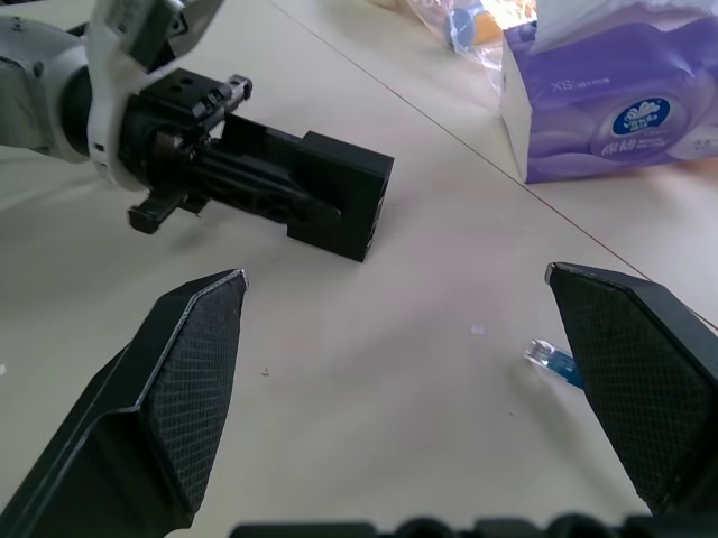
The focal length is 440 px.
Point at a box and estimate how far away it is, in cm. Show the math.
Position in the image: (619, 100)
Edge pixels: (608, 31), (612, 172)
Size in the image = sqrt((612 - 608)^2 + (172 - 31)^2) = 141 px
Real size: about 8.5 cm
Depth = focal length * real size / size in the image = 440 * 8.5 / 141 = 26.5 cm
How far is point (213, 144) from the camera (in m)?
0.211
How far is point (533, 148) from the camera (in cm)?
27.0
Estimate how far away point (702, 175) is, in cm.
30.2
